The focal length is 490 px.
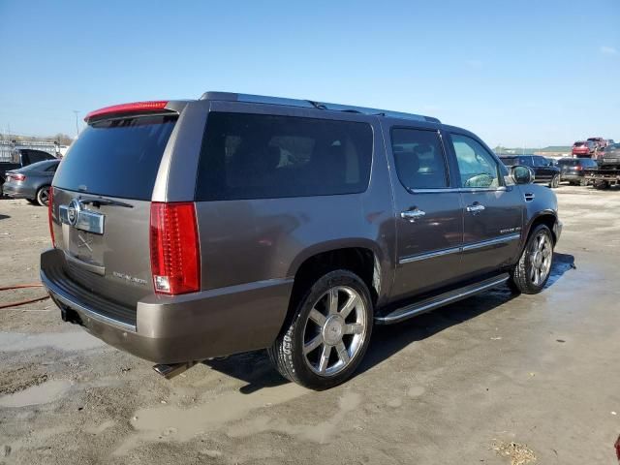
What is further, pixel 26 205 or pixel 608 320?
pixel 26 205

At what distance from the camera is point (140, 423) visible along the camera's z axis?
9.75ft

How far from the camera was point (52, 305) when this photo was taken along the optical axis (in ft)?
16.9

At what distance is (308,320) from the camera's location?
3328 mm

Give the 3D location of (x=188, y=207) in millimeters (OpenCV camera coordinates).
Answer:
(-646, -131, 2582)

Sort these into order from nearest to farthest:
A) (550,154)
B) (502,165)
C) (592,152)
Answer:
(502,165) → (592,152) → (550,154)

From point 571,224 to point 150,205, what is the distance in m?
11.9

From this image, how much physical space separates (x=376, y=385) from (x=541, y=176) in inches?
957

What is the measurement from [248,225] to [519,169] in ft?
12.2

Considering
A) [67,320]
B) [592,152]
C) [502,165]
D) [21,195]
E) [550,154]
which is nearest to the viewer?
[67,320]

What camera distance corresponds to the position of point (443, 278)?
4324 mm

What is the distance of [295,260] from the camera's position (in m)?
3.01

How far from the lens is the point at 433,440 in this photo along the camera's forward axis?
282cm

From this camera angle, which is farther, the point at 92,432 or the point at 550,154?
the point at 550,154

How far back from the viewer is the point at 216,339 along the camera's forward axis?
9.05ft

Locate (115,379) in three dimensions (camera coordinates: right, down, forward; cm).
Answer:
(-142, 107, 354)

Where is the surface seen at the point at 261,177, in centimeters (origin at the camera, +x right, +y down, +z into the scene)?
(-29, -33, 292)

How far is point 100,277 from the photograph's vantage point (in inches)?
119

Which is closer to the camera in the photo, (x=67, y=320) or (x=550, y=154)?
(x=67, y=320)

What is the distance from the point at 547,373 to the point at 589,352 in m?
0.71

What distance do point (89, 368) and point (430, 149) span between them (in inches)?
131

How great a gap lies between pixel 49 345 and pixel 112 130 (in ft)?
6.85

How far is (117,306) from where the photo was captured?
2.91m
